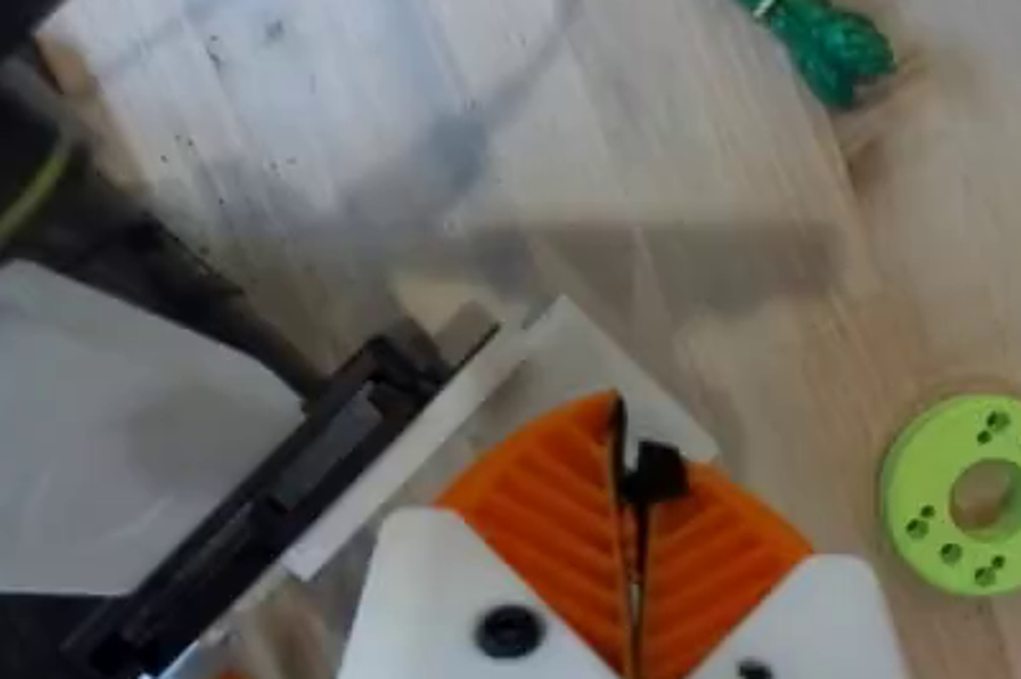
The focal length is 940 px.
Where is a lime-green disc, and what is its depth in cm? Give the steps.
Pixel: (983, 552)
Edge pixels: (982, 396), (982, 596)
Size in pixels = 596 − 396 = 200 px
True size ≈ 8.9 cm
Depth = focal length × true size ÷ size in pixels = 940 × 8.9 ÷ 200 = 41.8 cm
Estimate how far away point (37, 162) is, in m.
0.11
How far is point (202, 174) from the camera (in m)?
0.38
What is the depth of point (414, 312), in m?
0.40
